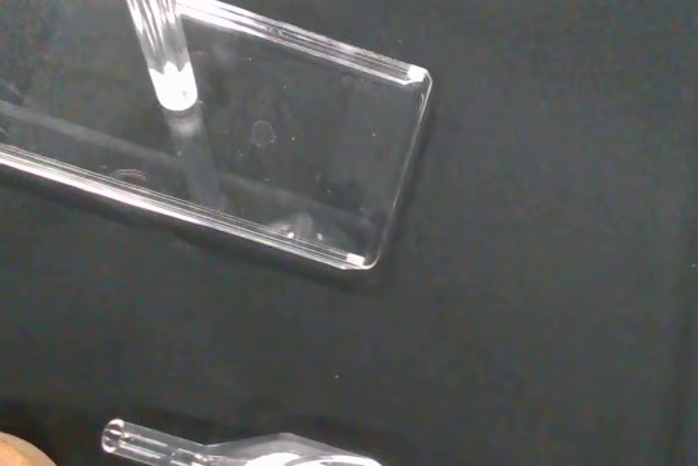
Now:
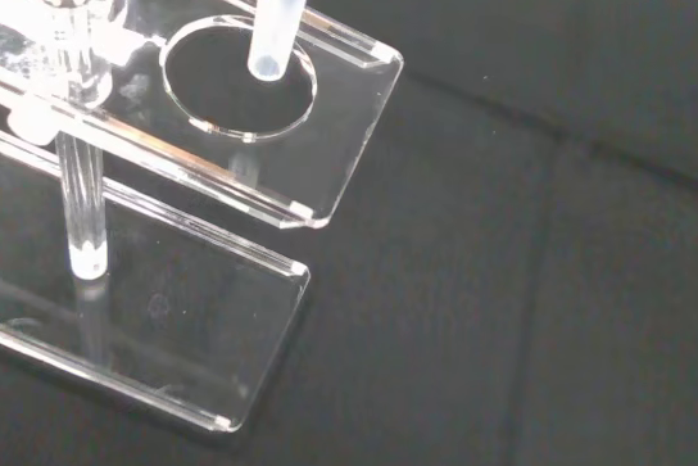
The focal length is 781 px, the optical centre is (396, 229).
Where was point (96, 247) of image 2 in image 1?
[180, 68]
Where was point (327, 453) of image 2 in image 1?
[479, 283]
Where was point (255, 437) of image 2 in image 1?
[396, 271]
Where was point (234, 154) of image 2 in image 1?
out of view
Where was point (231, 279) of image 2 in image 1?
[340, 94]
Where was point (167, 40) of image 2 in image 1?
out of view
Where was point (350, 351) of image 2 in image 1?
[491, 164]
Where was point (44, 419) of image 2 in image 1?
[160, 273]
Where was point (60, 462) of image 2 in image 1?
[186, 318]
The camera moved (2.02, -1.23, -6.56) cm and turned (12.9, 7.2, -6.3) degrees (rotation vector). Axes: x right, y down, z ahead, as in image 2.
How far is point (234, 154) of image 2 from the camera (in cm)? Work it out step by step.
In image 1: out of view, so can't triangulate
Depth ~ 22.6 cm
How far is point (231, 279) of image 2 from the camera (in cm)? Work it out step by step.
In image 1: (340, 94)
Lens distortion: small
Without the rotation = (340, 94) rotated by (-12.9, -7.2, 6.3) degrees = (247, 260)
Disparity in y = 260 - 279 = -19 px
Pixels from centre = 260 - 229 = 31 px
Depth = (focal length * move down - pixels from centre * move ahead) / disparity = (781 * (-1.23) - 31 * (-6.56)) / (-19) = (-960.63 - (-203.36)) / (-19) = -757.27 / (-19) = 39.9 cm
